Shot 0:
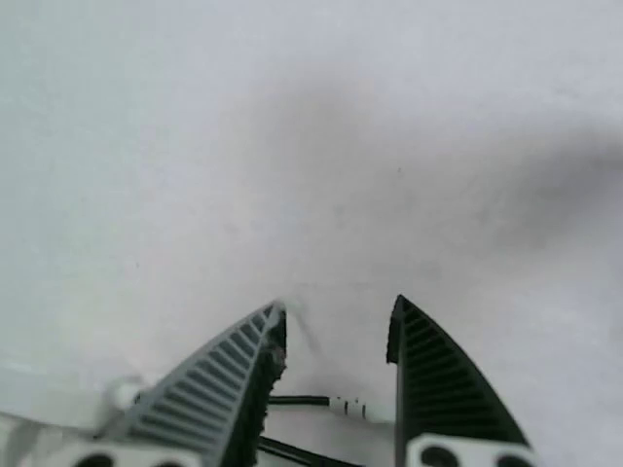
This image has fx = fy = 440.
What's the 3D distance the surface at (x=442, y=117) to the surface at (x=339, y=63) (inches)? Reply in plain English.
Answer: Looks like 1.8 inches.
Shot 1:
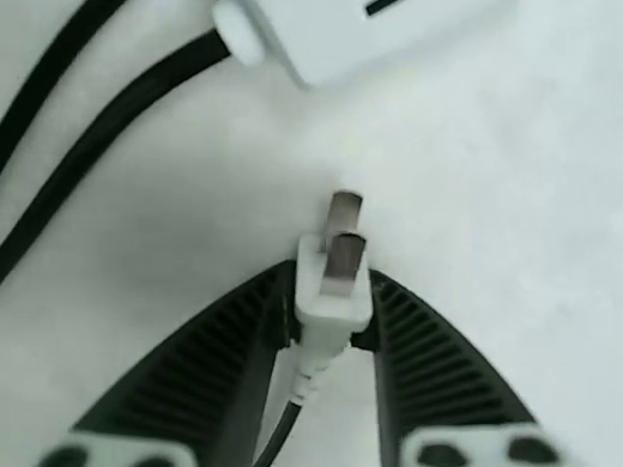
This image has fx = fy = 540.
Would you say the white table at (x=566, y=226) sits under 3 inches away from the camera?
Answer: No.
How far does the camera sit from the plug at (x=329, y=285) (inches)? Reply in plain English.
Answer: Depth: 4.4 inches.
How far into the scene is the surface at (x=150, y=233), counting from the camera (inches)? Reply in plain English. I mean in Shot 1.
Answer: The camera is 4.9 inches from the surface at (x=150, y=233).
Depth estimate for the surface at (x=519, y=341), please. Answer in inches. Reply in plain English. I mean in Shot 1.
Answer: The camera is 5.1 inches from the surface at (x=519, y=341).
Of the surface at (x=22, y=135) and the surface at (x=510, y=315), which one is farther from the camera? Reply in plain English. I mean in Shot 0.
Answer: The surface at (x=22, y=135) is deeper.
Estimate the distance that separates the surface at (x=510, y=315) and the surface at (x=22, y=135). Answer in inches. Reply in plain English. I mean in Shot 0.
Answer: 8.5 inches
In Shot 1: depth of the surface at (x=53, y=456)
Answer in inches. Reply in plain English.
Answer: 3.0 inches from the camera.
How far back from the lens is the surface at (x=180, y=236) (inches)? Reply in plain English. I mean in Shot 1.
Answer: It's roughly 4.8 inches from the lens.
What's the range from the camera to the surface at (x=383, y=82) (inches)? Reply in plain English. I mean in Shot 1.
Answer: Approximately 4.1 inches.
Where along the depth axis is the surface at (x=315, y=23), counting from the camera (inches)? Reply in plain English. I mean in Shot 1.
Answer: That's 3.4 inches.
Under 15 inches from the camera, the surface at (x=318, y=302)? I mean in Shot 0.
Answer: Yes.
